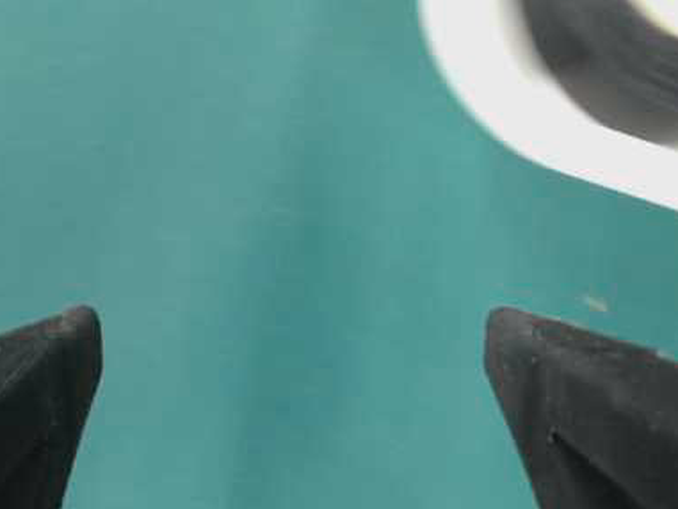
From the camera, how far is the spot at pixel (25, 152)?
Depth: 22.7 cm.

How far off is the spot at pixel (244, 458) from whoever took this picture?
Somewhere near 22.7 cm.

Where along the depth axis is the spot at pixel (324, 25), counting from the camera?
I'd estimate 25.6 cm.

